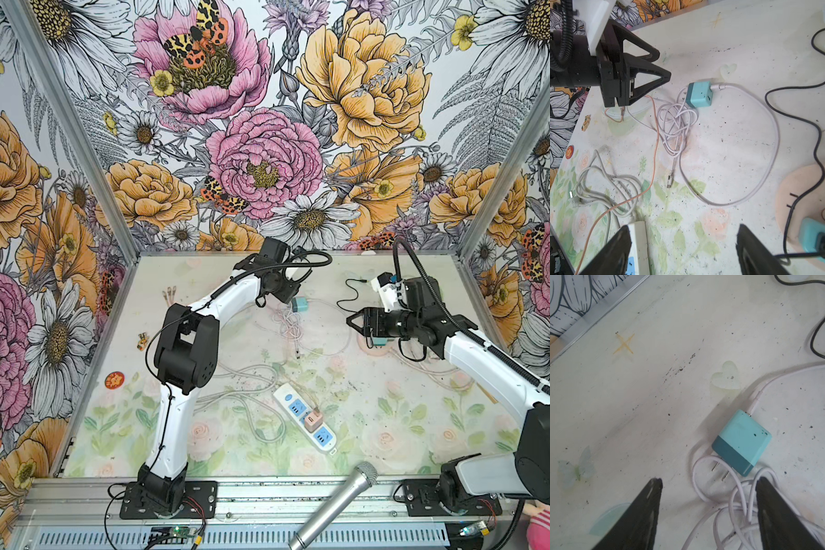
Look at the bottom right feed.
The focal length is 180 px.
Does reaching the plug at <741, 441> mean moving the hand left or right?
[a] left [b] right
[b] right
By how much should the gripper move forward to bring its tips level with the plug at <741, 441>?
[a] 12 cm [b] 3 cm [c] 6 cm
[c] 6 cm
